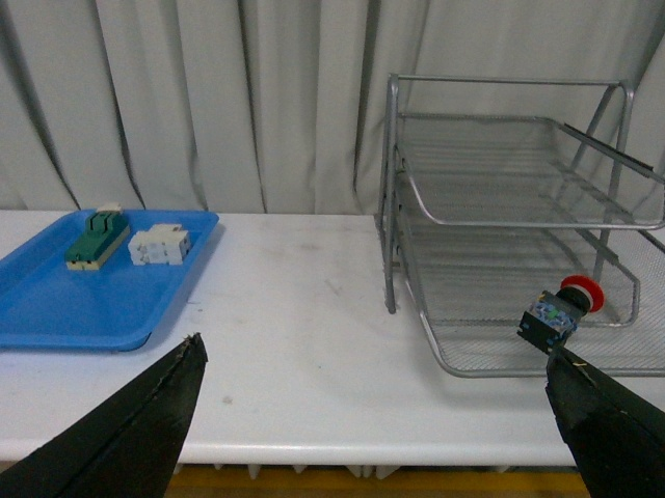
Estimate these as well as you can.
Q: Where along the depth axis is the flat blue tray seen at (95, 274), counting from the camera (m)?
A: 0.588
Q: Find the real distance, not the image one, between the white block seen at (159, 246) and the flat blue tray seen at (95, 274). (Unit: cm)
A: 9.7
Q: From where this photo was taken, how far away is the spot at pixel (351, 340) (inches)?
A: 18.9
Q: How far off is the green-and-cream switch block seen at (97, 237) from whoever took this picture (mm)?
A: 625
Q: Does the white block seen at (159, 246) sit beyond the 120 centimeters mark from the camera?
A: no
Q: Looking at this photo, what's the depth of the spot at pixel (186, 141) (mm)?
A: 676
